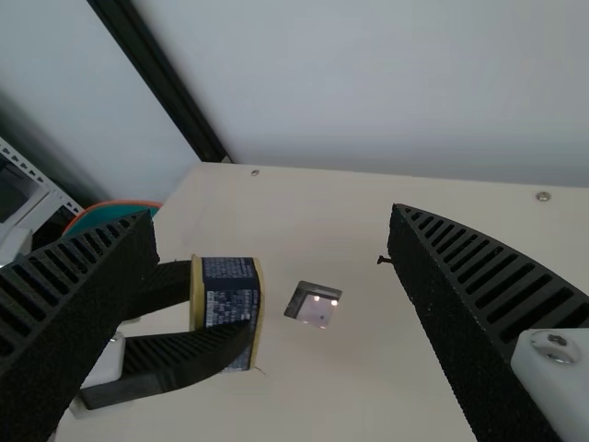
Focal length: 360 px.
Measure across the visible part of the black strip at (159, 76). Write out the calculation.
Real size ≈ 5.6 cm
Edges: (147, 85), (172, 67)
Size in the image = sqrt((172 - 147)^2 + (85 - 67)^2) = 31 px
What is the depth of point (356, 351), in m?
0.391
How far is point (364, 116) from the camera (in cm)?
53.7
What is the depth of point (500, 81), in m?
0.409
